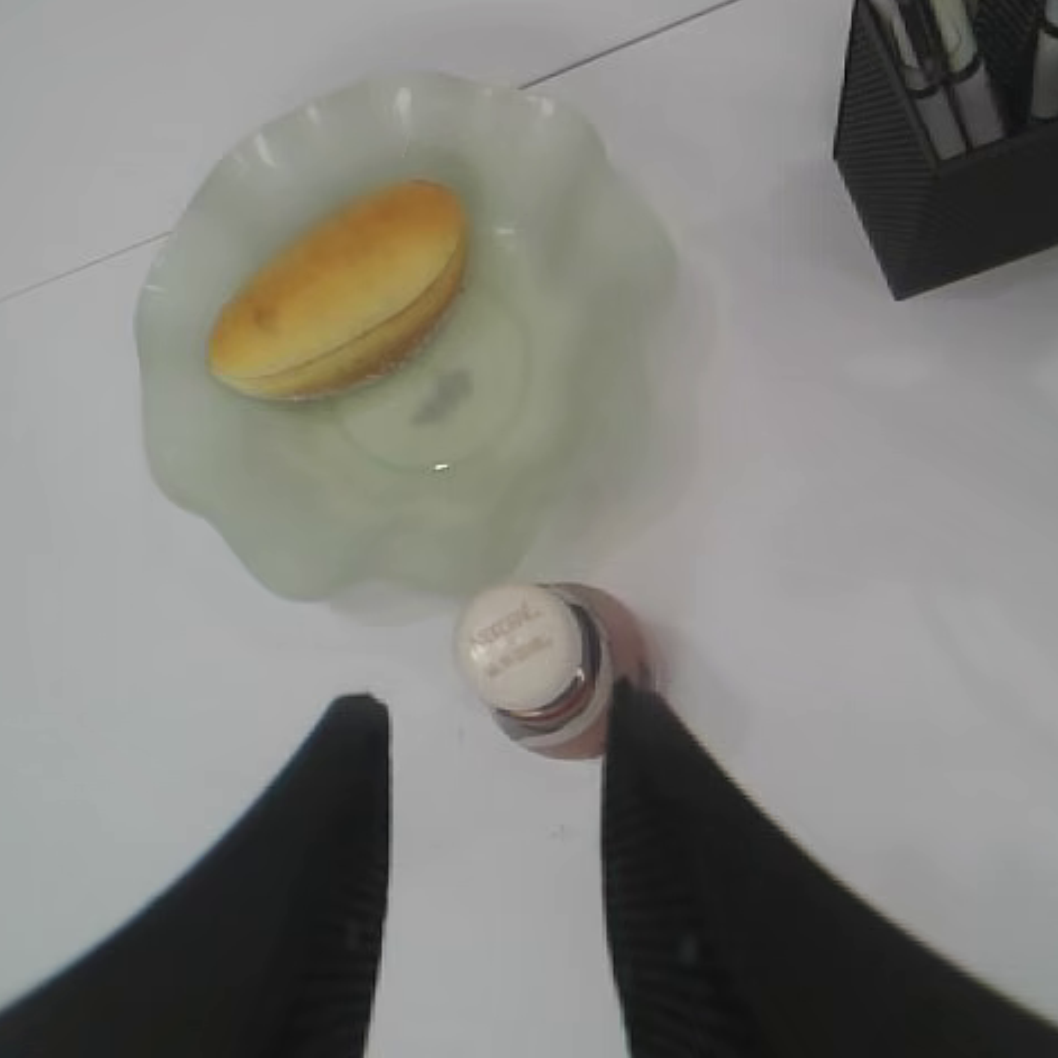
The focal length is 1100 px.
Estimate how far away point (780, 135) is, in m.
0.469
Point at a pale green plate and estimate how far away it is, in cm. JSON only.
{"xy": [252, 486], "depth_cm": 44.7}
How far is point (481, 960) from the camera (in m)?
0.419
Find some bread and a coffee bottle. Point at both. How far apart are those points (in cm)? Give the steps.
Bread: pixel (342, 286), depth ≈ 42.8 cm
Coffee bottle: pixel (535, 661), depth ≈ 27.5 cm
Difference in the image plane ≈ 13.8 cm
Depth difference = 42.8 - 27.5 = 15.3 cm
Distance = sqrt(difference in the image plane^2 + depth difference^2) = sqrt(13.8^2 + 15.3^2) = 20.6 cm
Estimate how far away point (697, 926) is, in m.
0.079
